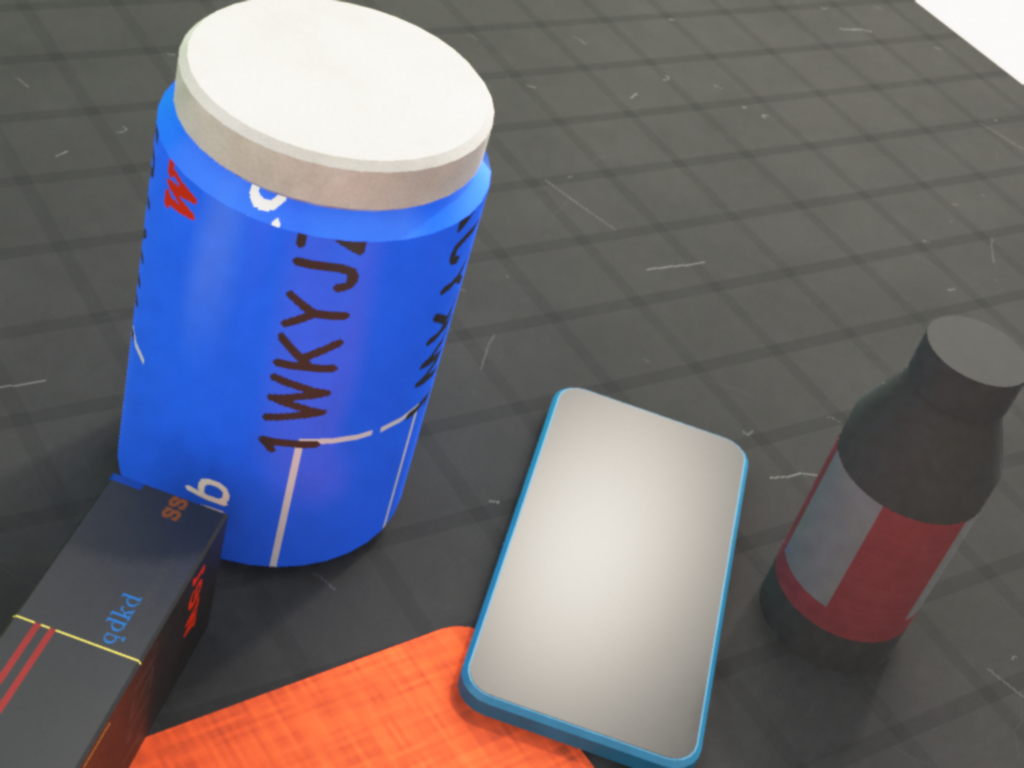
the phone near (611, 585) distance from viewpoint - 47.3 centimeters
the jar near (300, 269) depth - 38.0 centimeters
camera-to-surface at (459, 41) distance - 72.8 centimeters
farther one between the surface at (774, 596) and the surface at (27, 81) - The surface at (27, 81)
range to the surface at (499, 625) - 45.0 centimeters
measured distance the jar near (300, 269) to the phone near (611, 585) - 15.3 centimeters
